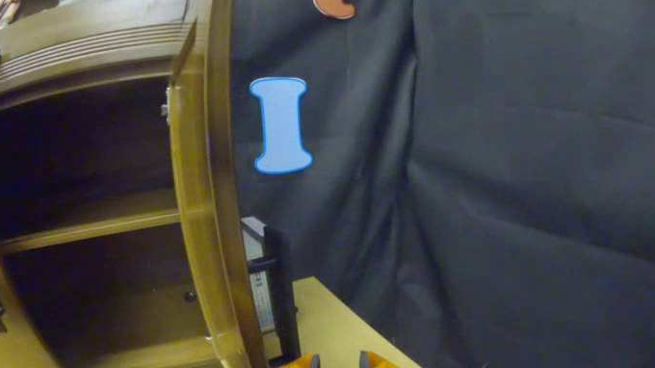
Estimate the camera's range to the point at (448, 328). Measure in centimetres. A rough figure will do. Around 93 centimetres.
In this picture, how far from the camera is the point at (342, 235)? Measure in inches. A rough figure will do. It's about 41 inches away.
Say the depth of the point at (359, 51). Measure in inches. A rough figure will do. Somewhere near 42 inches.
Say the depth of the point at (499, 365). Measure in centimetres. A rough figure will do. The camera is 72 centimetres from the point at (499, 365).
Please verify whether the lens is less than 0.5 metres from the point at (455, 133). No.
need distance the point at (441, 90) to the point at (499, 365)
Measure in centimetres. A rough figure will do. Best guess: 109 centimetres.
